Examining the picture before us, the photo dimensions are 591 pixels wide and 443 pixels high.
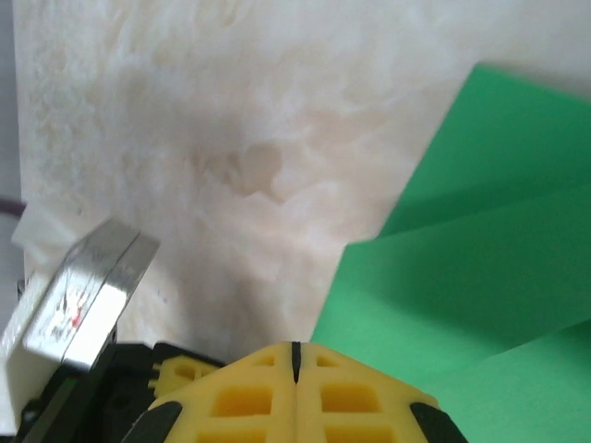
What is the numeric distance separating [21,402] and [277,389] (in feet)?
0.408

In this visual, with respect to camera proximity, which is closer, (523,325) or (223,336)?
(523,325)

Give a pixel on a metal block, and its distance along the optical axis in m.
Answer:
(84, 295), 0.120 m

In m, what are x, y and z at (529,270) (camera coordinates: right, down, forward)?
(0.060, 0.012, 0.093)

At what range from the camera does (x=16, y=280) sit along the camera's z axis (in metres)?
0.596

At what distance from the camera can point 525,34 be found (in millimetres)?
97

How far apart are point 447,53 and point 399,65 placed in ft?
0.053

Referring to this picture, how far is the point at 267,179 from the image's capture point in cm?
17.1

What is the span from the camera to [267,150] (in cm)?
16.9

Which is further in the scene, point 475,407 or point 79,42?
point 79,42

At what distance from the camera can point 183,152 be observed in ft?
0.719

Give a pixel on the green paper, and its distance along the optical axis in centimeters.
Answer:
[480, 259], 9.9 centimeters

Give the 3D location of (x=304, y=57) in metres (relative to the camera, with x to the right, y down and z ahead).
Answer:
(0.004, -0.069, 0.150)

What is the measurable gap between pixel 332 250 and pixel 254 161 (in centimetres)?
6.1

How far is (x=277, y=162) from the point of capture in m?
0.165

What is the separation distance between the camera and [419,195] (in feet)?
0.398

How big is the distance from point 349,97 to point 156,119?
0.153 metres

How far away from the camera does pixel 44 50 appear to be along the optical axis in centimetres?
39.4

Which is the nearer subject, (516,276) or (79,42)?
(516,276)
